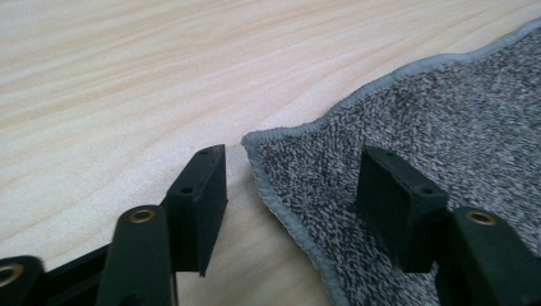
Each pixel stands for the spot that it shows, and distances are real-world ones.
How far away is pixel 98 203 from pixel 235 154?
5.7 centimetres

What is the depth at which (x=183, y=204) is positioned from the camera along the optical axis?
0.068 metres

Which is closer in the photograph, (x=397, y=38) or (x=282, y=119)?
(x=282, y=119)

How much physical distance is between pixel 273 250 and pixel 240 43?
10.9cm

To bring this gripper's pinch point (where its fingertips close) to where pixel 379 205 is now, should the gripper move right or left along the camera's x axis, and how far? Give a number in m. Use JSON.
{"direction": "right", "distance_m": 0.023}

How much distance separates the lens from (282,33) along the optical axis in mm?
158

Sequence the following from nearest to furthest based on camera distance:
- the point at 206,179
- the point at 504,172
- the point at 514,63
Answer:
the point at 206,179 < the point at 504,172 < the point at 514,63

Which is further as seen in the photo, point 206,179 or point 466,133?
point 466,133

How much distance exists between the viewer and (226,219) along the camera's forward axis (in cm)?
11.0

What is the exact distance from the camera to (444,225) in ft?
0.220

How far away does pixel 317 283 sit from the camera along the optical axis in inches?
3.77

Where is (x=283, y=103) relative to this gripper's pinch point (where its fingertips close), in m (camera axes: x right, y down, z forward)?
(-0.003, -0.032, 0.023)

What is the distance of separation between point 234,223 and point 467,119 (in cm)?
11.5

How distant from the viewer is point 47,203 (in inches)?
4.18

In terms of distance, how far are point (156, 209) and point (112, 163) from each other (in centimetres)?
6.2

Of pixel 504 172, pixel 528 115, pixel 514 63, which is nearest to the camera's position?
pixel 504 172

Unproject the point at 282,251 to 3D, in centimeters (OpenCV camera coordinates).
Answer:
(0.5, 3.8, 10.6)

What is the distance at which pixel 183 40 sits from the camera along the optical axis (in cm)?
14.9

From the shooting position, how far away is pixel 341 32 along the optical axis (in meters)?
0.162

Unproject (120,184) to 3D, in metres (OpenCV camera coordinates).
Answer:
(-0.061, 0.013, 0.112)

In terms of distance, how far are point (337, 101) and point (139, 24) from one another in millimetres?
115

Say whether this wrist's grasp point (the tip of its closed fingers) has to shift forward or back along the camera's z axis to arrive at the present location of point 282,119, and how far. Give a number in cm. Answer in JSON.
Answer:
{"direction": "forward", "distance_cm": 1.9}

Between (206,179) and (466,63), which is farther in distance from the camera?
(466,63)

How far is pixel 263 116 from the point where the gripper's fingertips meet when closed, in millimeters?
34

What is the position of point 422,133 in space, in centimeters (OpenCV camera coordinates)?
(6.4, -0.8, 11.5)

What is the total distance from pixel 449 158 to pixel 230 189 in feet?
0.294

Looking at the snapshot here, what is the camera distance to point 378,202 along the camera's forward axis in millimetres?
82
